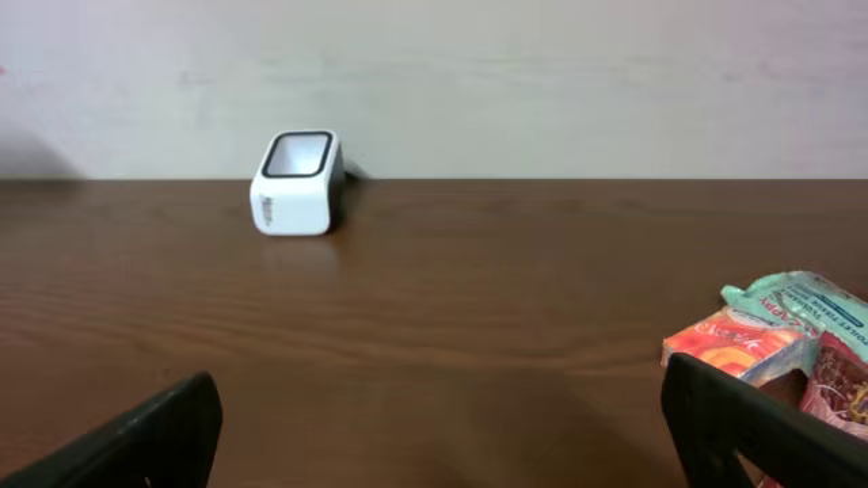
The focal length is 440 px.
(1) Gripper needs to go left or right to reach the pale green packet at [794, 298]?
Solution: right
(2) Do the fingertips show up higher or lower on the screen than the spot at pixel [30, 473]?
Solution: higher
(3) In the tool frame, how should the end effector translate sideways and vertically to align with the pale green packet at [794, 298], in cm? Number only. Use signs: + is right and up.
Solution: [26.9, -10.2]
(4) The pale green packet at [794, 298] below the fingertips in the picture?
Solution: no
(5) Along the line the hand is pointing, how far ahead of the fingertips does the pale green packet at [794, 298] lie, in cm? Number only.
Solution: 20.7
